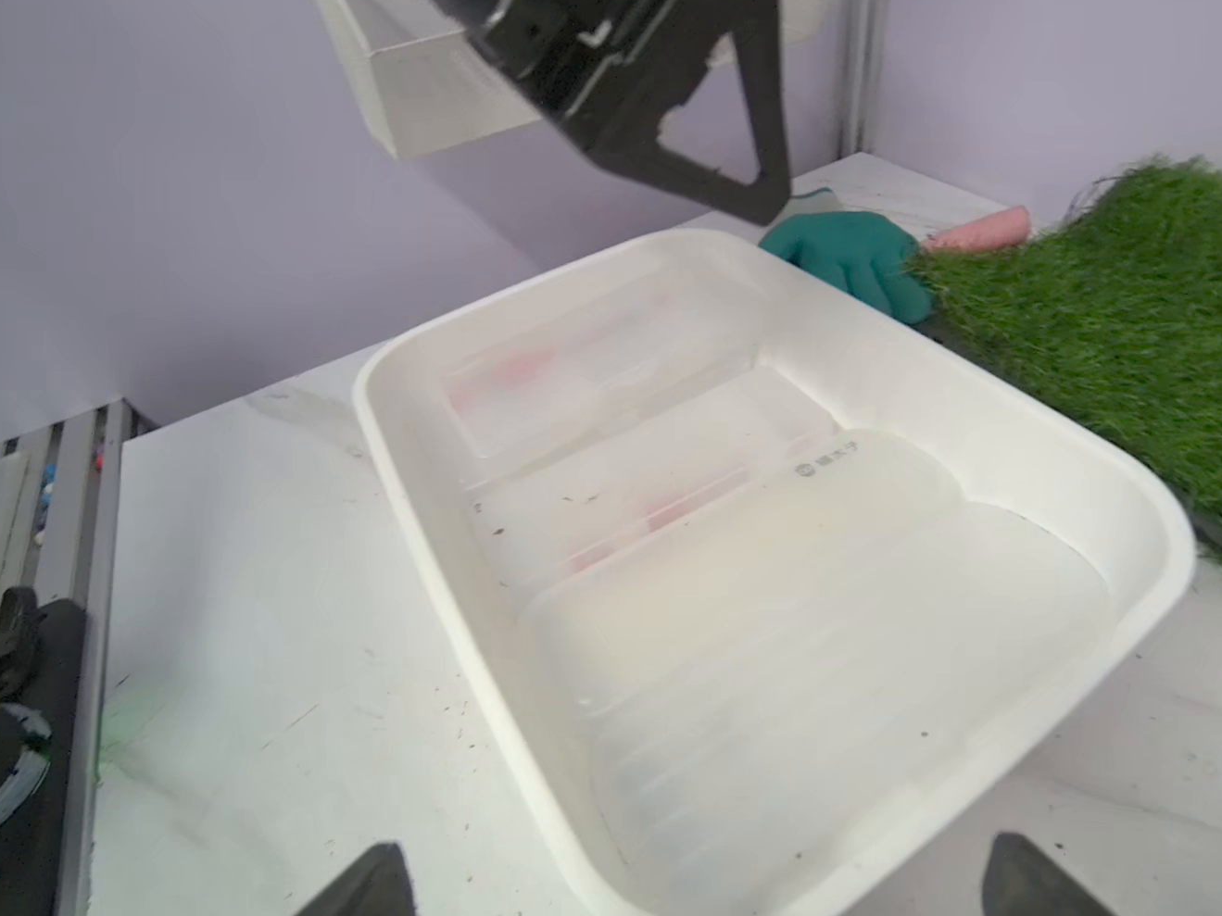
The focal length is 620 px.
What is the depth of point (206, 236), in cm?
46.3
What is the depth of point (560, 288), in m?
0.40
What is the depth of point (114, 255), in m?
0.44
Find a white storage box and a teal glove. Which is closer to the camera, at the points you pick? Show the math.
White storage box: pixel (787, 567), depth ≈ 28.6 cm
Teal glove: pixel (850, 246), depth ≈ 47.6 cm
Comparison: 28.6 < 47.6
Answer: white storage box
